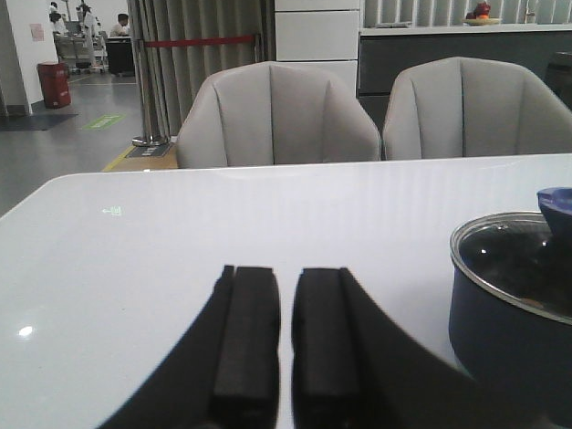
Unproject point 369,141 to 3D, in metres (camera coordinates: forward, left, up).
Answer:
(1.048, -0.197, 0.172)

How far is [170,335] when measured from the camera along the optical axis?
0.42 meters

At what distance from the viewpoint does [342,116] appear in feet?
3.53

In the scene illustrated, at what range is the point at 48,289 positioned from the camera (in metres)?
0.49

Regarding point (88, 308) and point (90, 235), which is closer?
point (88, 308)

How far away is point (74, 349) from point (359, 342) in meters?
0.39

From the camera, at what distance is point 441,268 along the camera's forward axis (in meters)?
0.51

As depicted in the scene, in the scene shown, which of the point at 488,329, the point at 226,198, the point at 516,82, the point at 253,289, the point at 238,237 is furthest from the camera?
the point at 516,82

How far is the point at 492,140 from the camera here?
115.1 cm

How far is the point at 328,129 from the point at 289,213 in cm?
48.9

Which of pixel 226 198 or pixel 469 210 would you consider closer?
pixel 469 210

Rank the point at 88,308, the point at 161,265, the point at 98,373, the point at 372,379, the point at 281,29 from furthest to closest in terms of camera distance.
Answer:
the point at 281,29 > the point at 161,265 > the point at 88,308 > the point at 98,373 > the point at 372,379

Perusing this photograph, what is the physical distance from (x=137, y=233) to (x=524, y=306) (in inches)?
18.92

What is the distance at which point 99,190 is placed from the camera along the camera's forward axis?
750mm

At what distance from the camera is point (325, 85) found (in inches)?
43.51

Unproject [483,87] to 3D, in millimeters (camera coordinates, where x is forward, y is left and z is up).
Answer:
(1143, -506, 325)

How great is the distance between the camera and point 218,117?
1.07 metres

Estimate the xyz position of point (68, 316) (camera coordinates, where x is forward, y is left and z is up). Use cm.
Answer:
(45.0, 21.3, -9.9)

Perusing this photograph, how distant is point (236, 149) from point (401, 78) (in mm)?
462

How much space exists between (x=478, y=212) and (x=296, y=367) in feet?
2.07

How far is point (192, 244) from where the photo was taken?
0.58 meters

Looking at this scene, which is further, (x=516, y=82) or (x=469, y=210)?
(x=516, y=82)

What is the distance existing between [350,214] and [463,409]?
1.966ft
